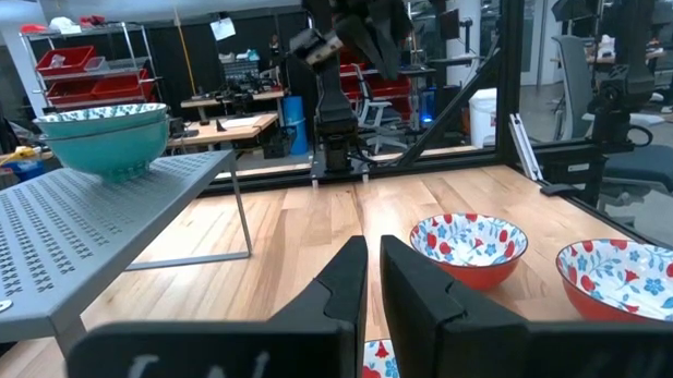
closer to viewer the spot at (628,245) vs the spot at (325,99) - the spot at (628,245)
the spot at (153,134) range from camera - 14 in
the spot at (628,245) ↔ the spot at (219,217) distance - 24 in
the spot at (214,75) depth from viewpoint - 191 in
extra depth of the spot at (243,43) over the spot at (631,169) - 131 in
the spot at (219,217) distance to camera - 26 in
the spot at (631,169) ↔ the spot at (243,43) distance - 178 in
